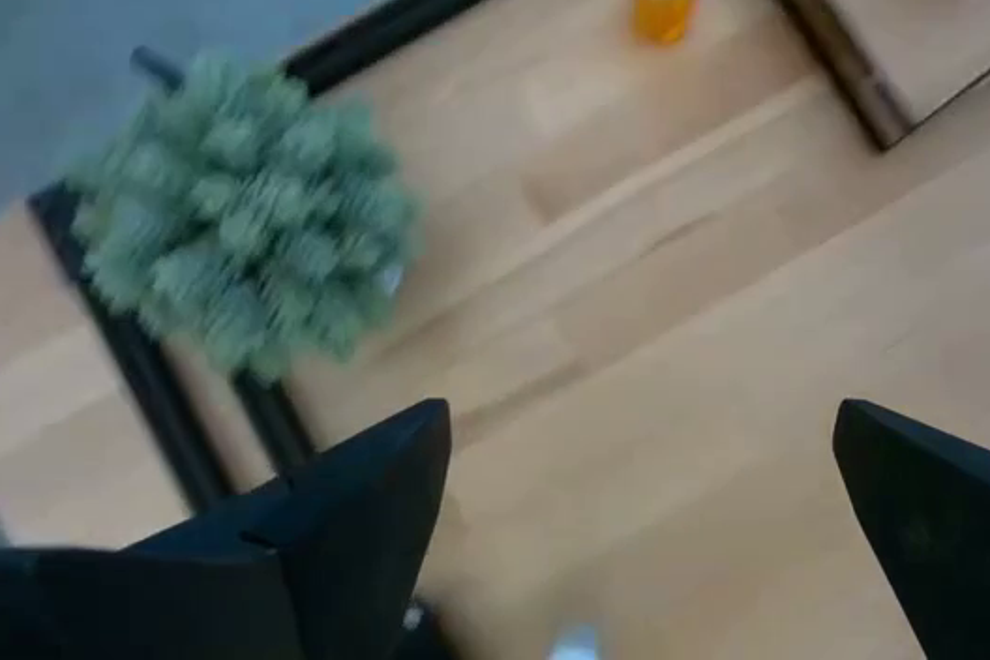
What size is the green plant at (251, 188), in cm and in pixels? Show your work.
True size: about 12.3 cm
Opposite edges: (187, 339), (298, 81)
Size in the image = sqrt((298 - 187)^2 + (339 - 81)^2) = 281 px
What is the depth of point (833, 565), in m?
0.359
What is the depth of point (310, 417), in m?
0.371
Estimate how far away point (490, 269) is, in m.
0.374
